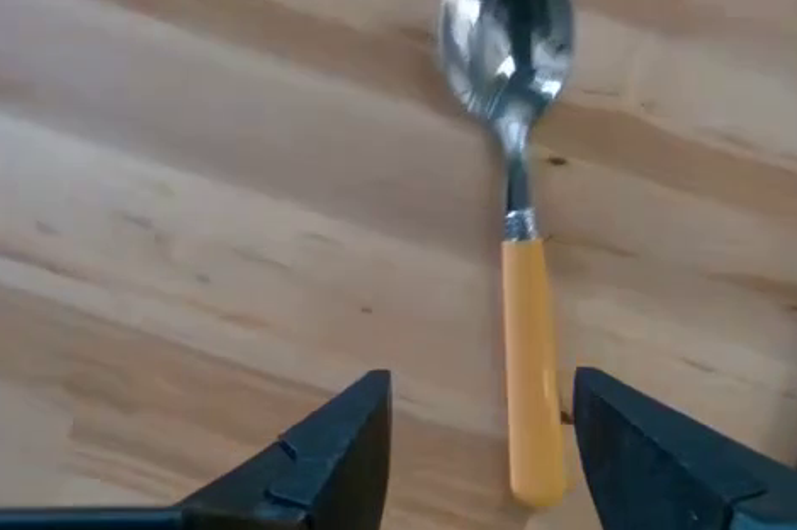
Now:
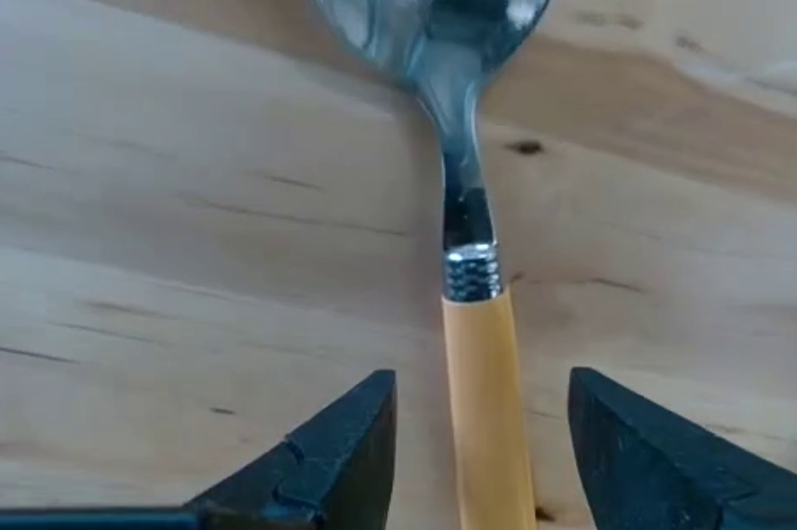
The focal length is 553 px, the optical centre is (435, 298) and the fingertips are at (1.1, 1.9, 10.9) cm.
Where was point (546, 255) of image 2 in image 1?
[569, 227]
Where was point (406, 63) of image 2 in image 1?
[489, 107]
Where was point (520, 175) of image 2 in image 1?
[554, 178]
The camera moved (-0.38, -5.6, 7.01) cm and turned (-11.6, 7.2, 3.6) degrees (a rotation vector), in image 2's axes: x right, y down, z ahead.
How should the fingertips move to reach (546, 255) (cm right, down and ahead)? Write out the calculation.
In image 1: (569, 227)
Lens distortion: small
Corrected for the turn = (569, 227) rotated by (11.6, -7.2, -3.6) degrees = (493, 105)
Disparity in y = 105 - 255 = -150 px
Pixels from centre = 105 - 298 = -193 px
Depth = (focal length · move down - pixels from centre · move ahead) / disparity = (553 · (-5.6) - (-193) · 7.01) / (-150) = (-3096.8 - (-1352.93)) / (-150) = -1743.87 / (-150) = 11.6 cm
Right of the camera = (x - centre x) · depth / focal length = (546 - 435) · 11.6 / 553 = 2.3 cm
Down from the camera = (y - centre y) · depth / focal length = (255 - 298) · 11.6 / 553 = -0.9 cm
From the fingertips = (right, down, depth) - fingertips = (2.3, -0.9, 11.6) - (1.1, 1.9, 10.9) = (1.2, -2.8, 0.7) cm
Between the fingers? no
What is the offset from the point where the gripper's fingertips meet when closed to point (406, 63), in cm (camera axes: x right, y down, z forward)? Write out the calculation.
In image 1: (489, 107)
Lens distortion: small
Corrected for the turn = (489, 107) rotated by (11.6, -7.2, -3.6) degrees = (404, -30)
Disparity in y = -30 - 63 = -93 px
Pixels from centre = -30 - 298 = -328 px
Depth = (focal length · move down - pixels from centre · move ahead) / disparity = (553 · (-5.6) - (-328) · 7.01) / (-93) = (-3096.8 - (-2299.28)) / (-93) = -797.52 / (-93) = 8.6 cm
Right of the camera = (x - centre x) · depth / focal length = (406 - 435) · 8.6 / 553 = -0.5 cm
Down from the camera = (y - centre y) · depth / focal length = (63 - 298) · 8.6 / 553 = -3.7 cm
From the fingertips = (right, down, depth) - fingertips = (-0.5, -3.7, 8.6) - (1.1, 1.9, 10.9) = (-1.6, -5.6, -2.3) cm
Between the fingers? no
